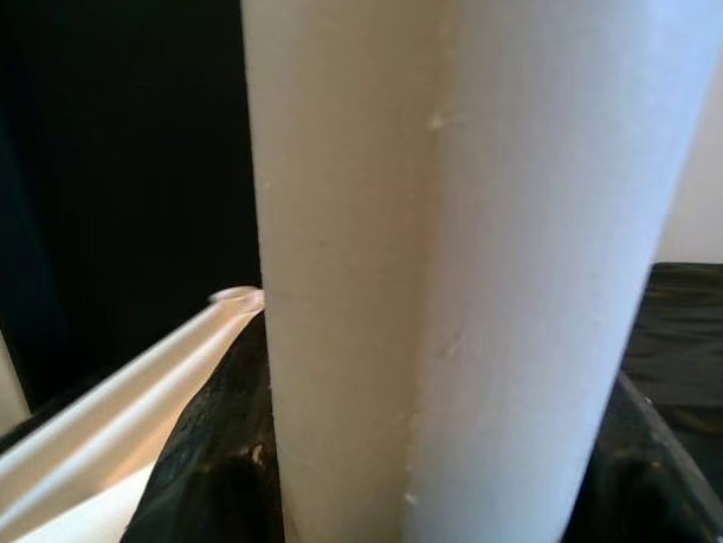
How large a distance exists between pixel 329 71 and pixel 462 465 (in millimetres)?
45

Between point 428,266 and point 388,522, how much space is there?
31 millimetres

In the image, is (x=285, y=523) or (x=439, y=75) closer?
(x=439, y=75)

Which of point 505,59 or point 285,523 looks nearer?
point 505,59

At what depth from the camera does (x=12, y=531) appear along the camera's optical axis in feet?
0.97

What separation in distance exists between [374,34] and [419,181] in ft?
0.05

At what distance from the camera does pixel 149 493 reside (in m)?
0.06

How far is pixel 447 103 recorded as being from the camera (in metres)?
0.04

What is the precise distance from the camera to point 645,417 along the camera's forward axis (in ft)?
0.20

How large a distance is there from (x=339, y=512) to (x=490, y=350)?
2.6cm

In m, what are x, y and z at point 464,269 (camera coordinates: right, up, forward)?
(0.011, 0.000, 0.050)

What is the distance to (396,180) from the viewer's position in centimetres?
4.7

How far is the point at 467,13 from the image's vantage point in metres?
0.04

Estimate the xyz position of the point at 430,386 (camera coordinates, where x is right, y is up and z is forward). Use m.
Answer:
(0.008, -0.013, 0.054)

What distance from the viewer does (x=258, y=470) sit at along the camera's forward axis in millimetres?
59

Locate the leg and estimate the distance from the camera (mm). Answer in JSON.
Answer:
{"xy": [453, 259], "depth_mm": 49}

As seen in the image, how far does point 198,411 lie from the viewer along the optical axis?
0.07m
